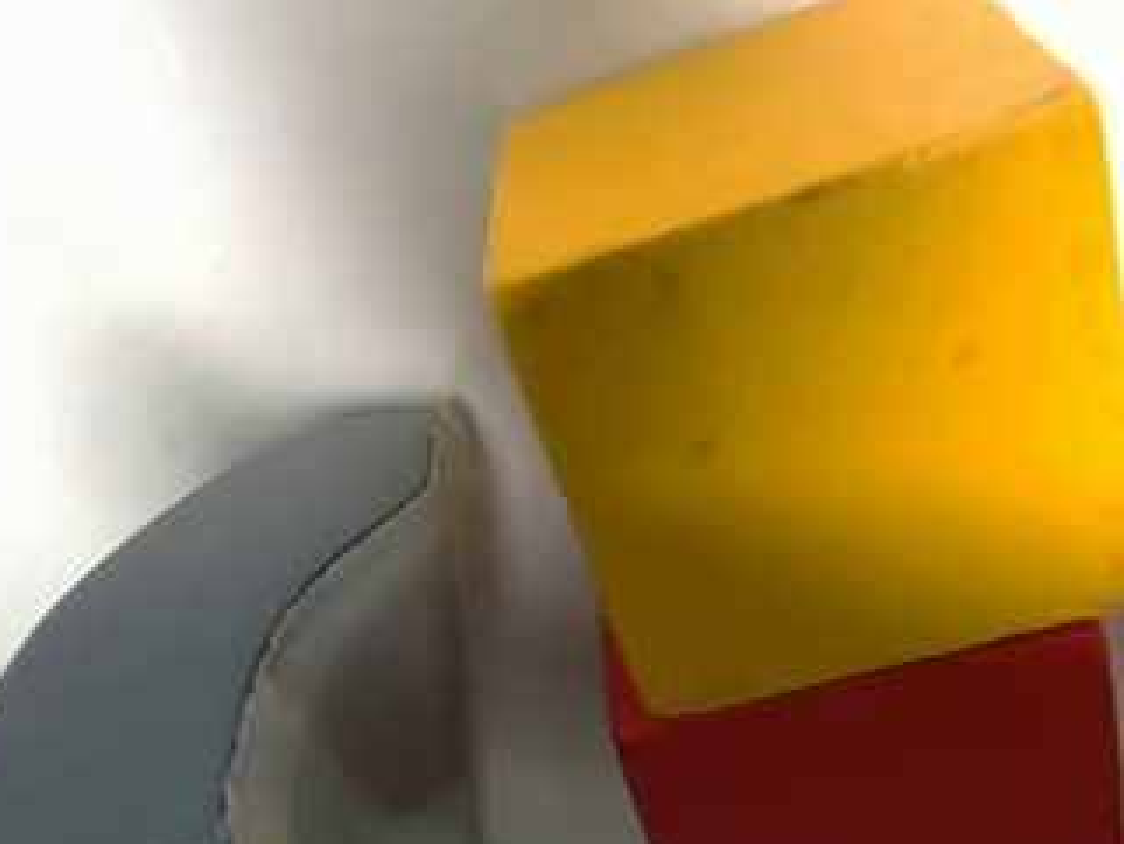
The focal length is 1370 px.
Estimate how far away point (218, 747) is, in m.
0.082
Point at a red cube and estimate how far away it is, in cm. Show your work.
Location: (880, 796)
Endpoints: (640, 813), (1123, 809)
Size in the image = √((1123 - 640)² + (813 - 809)²) = 483 px
Physical size ≈ 4.1 cm
Depth = focal length · physical size / size in the image = 1370 · 4.1 / 483 = 11.6 cm
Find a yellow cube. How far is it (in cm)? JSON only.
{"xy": [821, 344], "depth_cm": 9.3}
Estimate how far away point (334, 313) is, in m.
0.136
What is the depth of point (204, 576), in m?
0.098
